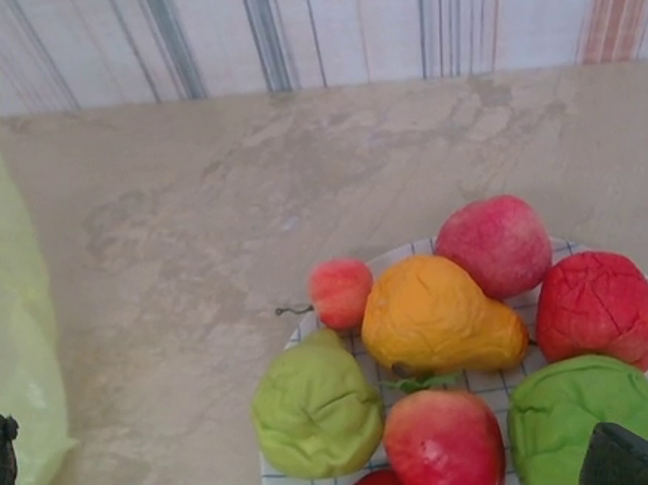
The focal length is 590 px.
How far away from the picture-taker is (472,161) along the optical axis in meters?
0.438

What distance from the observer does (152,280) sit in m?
0.424

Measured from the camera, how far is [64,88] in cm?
55.5

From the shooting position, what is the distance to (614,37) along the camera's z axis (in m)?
0.461

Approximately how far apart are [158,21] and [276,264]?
23.9 cm

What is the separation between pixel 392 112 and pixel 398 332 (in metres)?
0.246

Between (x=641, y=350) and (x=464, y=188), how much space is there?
0.173m

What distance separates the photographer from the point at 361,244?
410 mm

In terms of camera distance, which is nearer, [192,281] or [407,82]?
[192,281]

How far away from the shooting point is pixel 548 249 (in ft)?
1.074

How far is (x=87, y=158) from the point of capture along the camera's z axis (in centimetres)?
52.5

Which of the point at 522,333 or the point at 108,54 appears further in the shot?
the point at 108,54

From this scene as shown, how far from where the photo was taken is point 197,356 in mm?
378

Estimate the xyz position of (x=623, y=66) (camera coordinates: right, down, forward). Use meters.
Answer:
(0.233, -0.138, 0.470)

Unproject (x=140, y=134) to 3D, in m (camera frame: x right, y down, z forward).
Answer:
(-0.168, -0.099, 0.531)

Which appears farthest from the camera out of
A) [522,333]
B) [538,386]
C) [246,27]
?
[246,27]

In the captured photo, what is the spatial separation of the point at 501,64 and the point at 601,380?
310mm

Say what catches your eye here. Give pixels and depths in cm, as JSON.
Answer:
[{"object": "fruits", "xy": [438, 316], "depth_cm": 28.9}]
